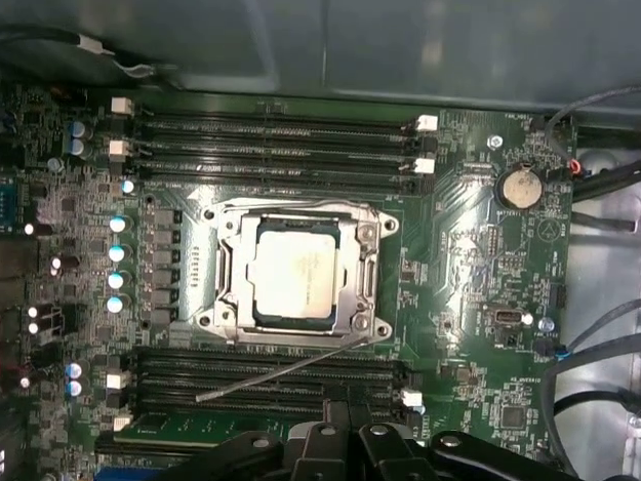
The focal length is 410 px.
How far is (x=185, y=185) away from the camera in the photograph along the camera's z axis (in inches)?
8.49

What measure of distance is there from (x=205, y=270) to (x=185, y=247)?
1.6 cm

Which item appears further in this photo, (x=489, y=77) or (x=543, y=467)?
(x=489, y=77)

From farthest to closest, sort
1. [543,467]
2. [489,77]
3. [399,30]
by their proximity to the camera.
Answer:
1. [489,77]
2. [399,30]
3. [543,467]

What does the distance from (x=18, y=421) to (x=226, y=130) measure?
0.635 ft

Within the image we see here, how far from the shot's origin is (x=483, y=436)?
0.220m

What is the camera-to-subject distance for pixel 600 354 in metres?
0.176

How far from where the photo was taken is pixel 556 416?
0.233 m

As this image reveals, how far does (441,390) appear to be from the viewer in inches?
8.64

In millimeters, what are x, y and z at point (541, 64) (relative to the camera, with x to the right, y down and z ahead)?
(88, -70, 161)

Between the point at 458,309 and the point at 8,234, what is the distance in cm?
24.2

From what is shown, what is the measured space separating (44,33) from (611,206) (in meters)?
0.293

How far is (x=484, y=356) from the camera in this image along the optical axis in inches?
8.62

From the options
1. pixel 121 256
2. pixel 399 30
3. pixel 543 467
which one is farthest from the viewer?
pixel 121 256

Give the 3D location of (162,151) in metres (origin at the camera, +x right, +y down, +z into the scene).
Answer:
(-0.082, -0.046, 0.212)

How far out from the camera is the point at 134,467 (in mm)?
220

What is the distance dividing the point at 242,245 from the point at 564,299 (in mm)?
172

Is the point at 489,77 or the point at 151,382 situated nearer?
the point at 489,77

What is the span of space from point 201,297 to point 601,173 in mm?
232

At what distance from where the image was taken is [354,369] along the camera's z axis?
21.6 cm

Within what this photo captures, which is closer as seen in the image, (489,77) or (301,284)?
(489,77)

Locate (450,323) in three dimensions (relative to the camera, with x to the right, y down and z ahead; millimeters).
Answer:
(71, 45, 218)

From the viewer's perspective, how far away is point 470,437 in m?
0.111
